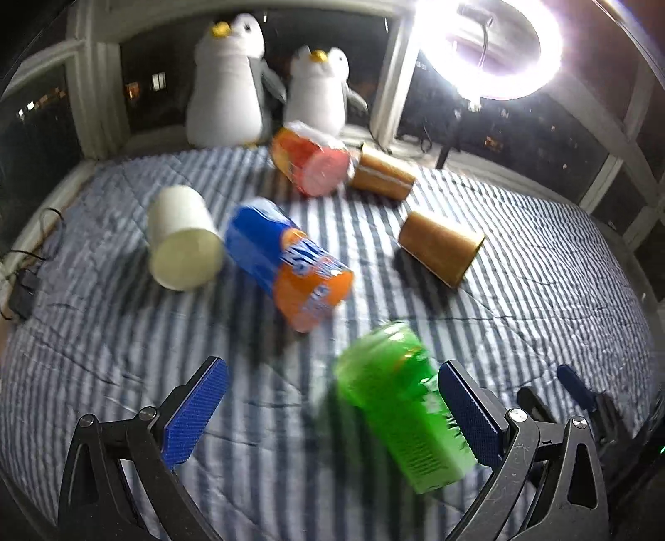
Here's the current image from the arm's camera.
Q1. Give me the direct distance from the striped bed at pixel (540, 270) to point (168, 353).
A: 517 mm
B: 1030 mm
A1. A

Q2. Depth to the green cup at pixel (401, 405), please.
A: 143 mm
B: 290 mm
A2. A

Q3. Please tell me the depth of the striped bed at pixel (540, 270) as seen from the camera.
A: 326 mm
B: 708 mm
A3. A

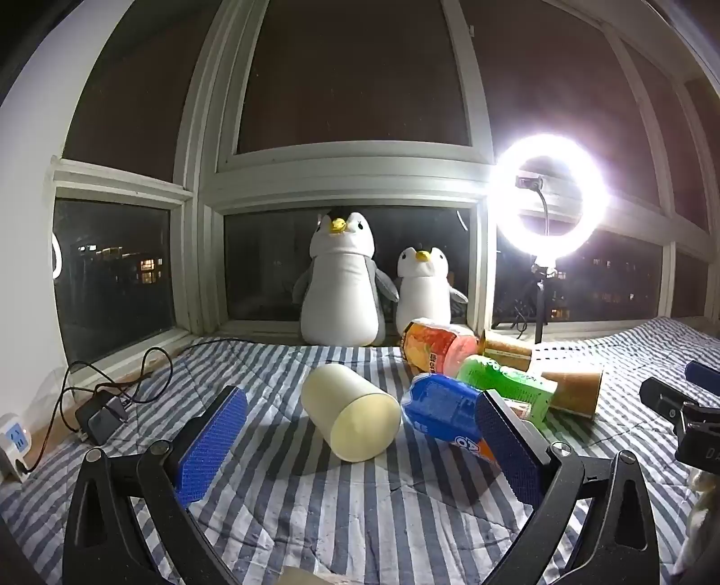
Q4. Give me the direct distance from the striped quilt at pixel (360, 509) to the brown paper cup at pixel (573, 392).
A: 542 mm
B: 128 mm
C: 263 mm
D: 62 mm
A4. C

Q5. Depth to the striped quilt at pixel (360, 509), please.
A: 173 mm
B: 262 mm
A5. A

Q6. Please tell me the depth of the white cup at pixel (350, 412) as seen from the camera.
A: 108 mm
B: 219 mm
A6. B

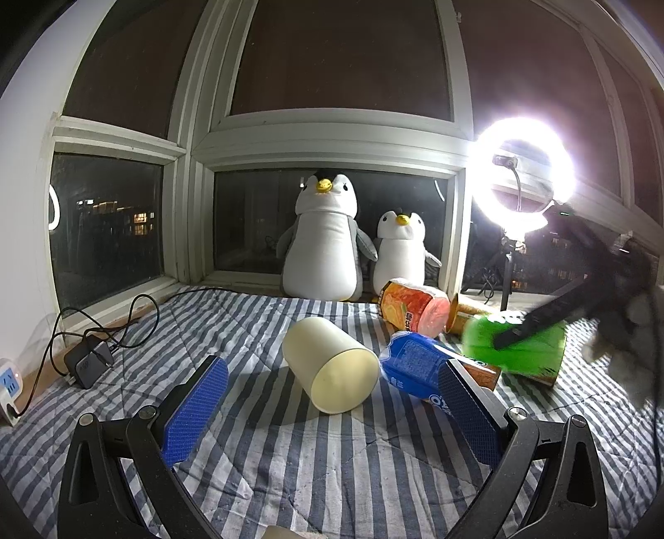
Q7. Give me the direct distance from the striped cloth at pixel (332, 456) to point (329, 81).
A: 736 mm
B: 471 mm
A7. A

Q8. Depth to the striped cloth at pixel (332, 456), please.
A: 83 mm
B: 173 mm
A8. B

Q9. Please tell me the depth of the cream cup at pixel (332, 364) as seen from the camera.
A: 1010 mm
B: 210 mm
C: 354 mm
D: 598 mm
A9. B

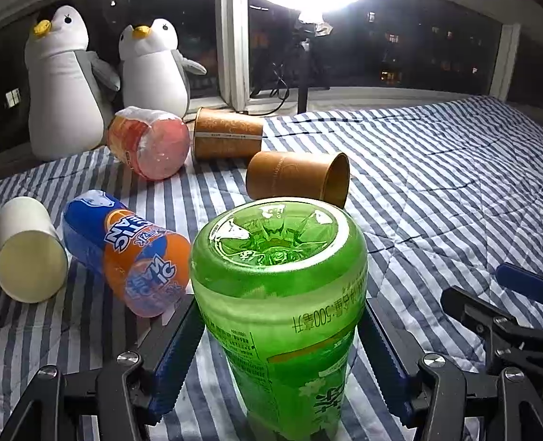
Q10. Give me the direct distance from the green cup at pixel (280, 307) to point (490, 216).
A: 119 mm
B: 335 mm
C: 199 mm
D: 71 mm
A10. B

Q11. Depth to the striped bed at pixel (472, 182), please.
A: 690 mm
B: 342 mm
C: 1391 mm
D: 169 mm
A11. B

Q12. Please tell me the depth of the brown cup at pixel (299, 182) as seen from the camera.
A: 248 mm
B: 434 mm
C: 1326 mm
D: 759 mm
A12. A

